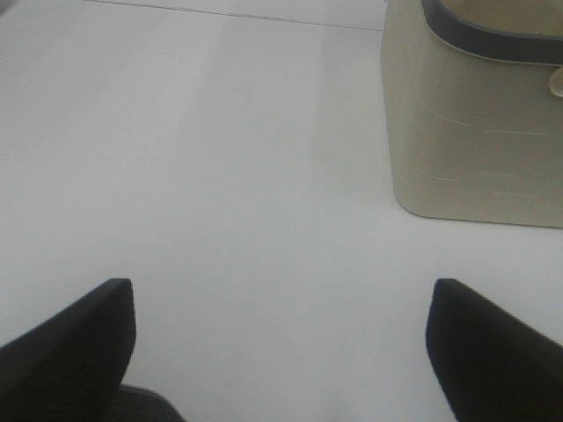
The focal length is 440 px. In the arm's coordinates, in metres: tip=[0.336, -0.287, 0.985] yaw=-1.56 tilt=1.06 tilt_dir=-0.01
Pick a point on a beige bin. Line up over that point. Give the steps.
Beige bin: pixel (476, 132)
Where the gripper would land: below the image
Gap right in the image ≈ 0.160 m
Gap up in the image ≈ 0.204 m
Image right, in the arm's axes = (cos(yaw), sin(yaw)) = (cos(-1.56), sin(-1.56)) = (0.011, -1.000)
Image up, in the arm's axes = (-sin(yaw), cos(yaw)) = (1.000, 0.011)
Move = gap right × image right + gap up × image up = 0.160 × (0.011, -1.000) + 0.204 × (1.000, 0.011) = (0.206, -0.158) m
Target = tip + move = (0.336, -0.287) + (0.206, -0.158) = (0.542, -0.445) m
Distance to move = √(0.206² + (-0.158)²) = 0.260 m
Lined up already (within 0.02 m)? 0.260 ≥ 0.02, so no
